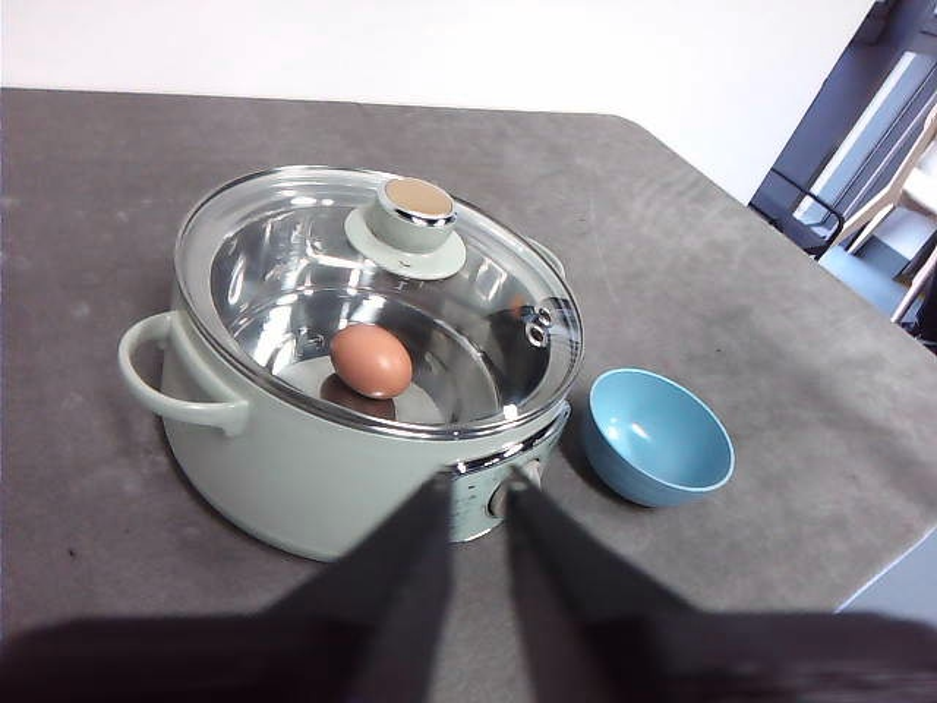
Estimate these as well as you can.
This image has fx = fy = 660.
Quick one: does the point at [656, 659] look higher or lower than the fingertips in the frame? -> lower
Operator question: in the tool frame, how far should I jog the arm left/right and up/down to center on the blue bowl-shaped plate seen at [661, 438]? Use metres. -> right: 0.148 metres; down: 0.184 metres
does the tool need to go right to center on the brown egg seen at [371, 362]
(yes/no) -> no
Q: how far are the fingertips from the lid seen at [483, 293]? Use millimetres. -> around 349 millimetres
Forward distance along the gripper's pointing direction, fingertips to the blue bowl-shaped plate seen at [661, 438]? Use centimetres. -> around 36.8 centimetres
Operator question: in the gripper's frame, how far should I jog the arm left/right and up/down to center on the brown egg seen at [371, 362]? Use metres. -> left: 0.067 metres; down: 0.078 metres
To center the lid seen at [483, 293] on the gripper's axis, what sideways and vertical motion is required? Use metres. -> right: 0.003 metres; down: 0.055 metres
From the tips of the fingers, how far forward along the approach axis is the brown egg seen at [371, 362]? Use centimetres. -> around 26.9 centimetres
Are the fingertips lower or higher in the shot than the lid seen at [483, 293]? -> lower
